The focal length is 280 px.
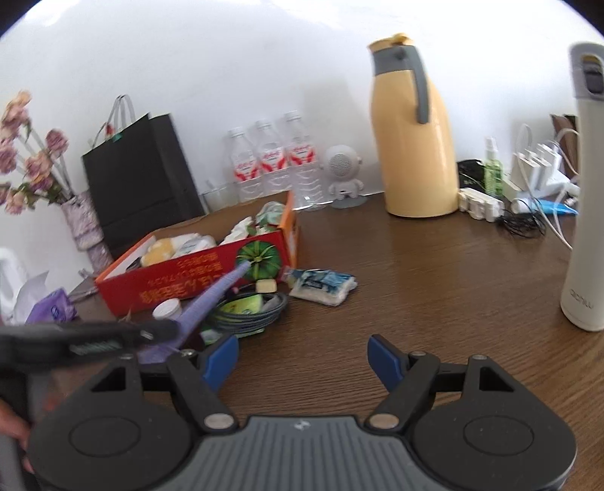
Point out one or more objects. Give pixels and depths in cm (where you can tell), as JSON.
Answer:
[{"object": "blue-white packet", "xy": [321, 285], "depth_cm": 30.3}, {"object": "black paper bag", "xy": [139, 178], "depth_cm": 51.2}, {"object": "white flask", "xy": [585, 189]}, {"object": "wooden table", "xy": [434, 272], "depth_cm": 29.4}, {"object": "coiled cable", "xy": [249, 312]}, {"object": "yellow thermos jug", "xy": [411, 151], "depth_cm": 38.5}]

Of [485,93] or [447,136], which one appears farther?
[485,93]

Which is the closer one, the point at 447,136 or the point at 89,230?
the point at 447,136

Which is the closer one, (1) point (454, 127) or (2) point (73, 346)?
(2) point (73, 346)

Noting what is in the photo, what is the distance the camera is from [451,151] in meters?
0.383

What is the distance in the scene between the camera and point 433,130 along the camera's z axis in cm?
35.7

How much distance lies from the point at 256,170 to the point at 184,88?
0.932 ft

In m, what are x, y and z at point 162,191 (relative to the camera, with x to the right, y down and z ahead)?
(-0.298, -0.169, 0.525)

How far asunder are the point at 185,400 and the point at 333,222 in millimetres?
475

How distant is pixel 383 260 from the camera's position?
0.348m

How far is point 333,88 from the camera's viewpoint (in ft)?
1.712

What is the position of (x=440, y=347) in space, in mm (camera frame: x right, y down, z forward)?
(110, 61, 202)

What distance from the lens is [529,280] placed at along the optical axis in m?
0.230

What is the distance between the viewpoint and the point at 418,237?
0.377m

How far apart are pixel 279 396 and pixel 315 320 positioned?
92 millimetres

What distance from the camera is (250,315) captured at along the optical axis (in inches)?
10.49

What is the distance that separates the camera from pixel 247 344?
0.268m

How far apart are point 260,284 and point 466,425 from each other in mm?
289
